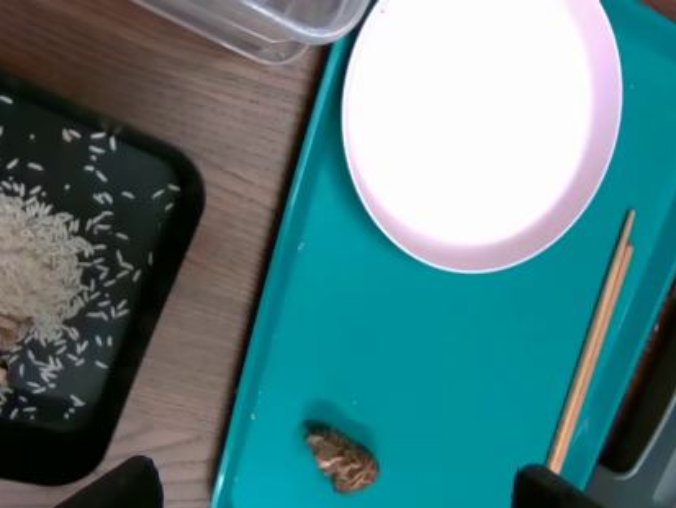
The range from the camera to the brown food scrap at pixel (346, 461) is 34.1 centimeters.
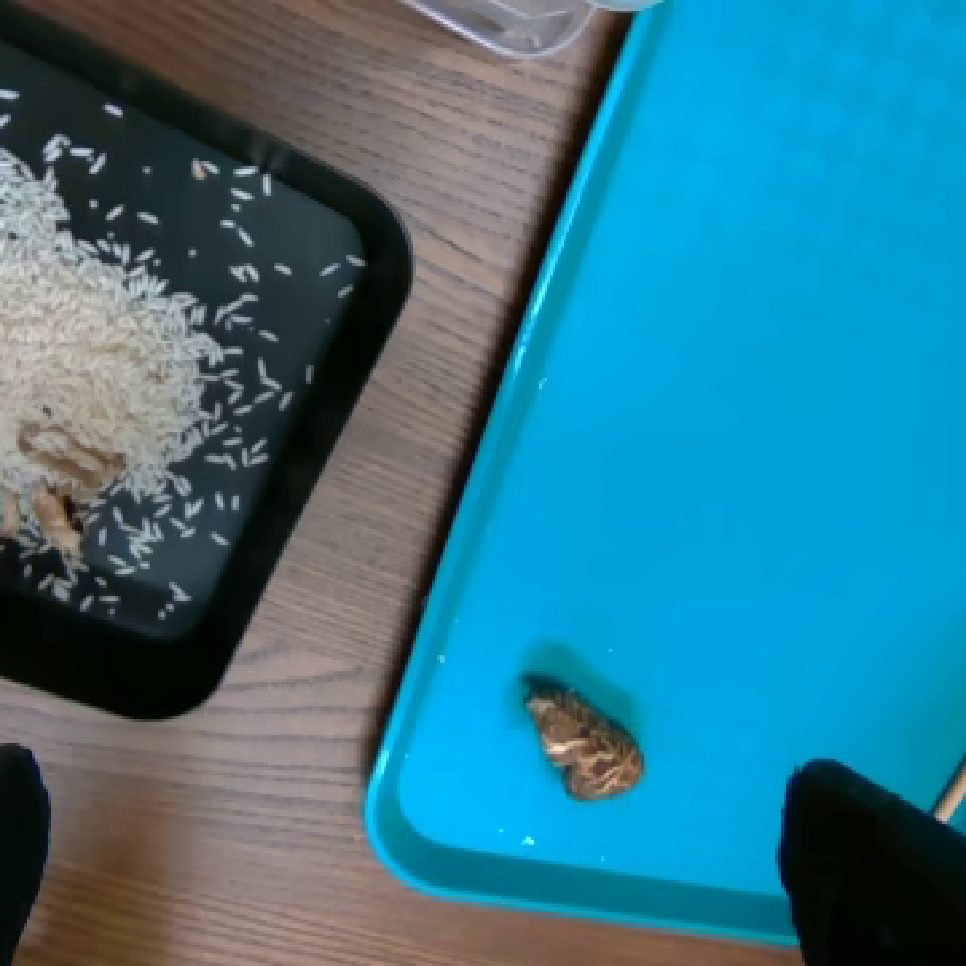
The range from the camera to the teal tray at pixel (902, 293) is 32.1 centimeters.
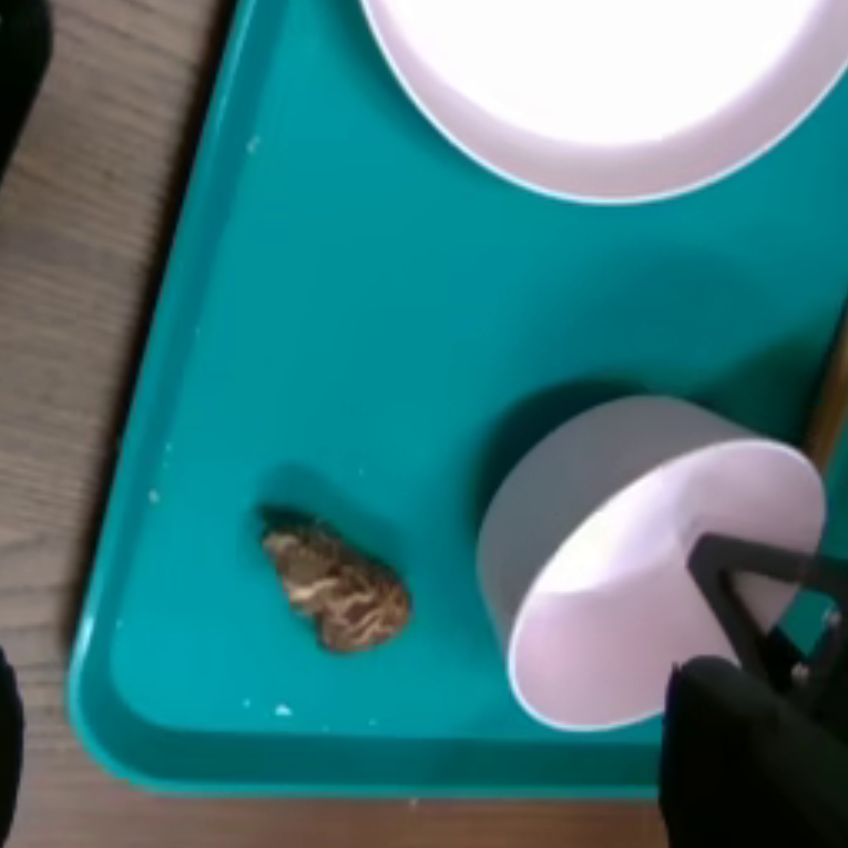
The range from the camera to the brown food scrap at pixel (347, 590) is 33.9 centimeters.
